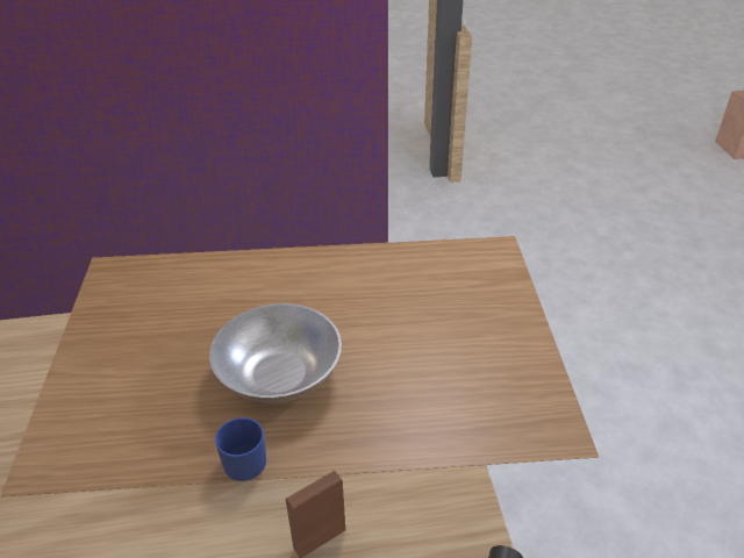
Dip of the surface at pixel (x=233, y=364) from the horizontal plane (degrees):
45
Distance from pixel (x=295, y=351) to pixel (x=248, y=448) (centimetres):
14.3
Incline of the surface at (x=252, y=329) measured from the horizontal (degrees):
55
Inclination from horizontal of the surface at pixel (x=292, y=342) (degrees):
36
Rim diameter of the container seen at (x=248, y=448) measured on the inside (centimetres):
4.4
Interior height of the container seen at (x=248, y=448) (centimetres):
4.1
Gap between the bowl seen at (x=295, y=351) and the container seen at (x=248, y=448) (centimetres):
2.7
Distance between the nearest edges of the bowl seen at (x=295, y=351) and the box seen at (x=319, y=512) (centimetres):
12.9
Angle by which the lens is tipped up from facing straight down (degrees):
50
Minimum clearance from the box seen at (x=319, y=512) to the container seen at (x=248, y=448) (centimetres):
8.7
